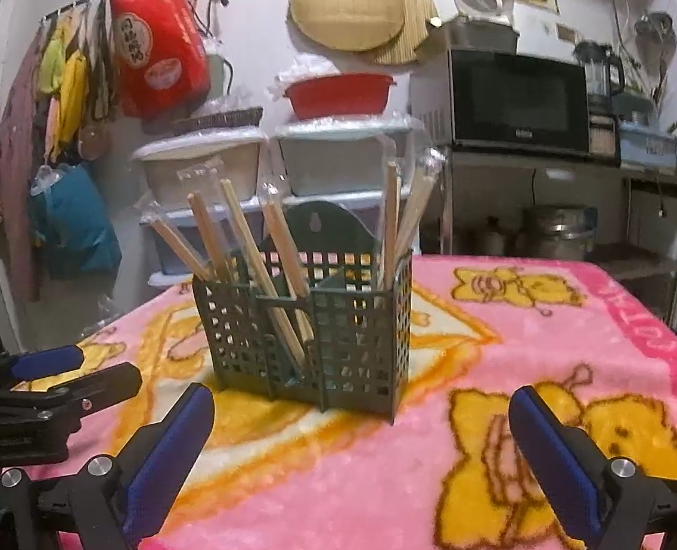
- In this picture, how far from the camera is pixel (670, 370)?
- around 23.5 cm
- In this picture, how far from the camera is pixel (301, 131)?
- around 78.0 cm
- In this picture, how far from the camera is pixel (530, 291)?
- around 50.3 cm
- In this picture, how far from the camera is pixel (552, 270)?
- around 59.2 cm
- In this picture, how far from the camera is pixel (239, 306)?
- around 29.3 cm
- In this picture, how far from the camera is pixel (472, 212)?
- around 125.7 cm
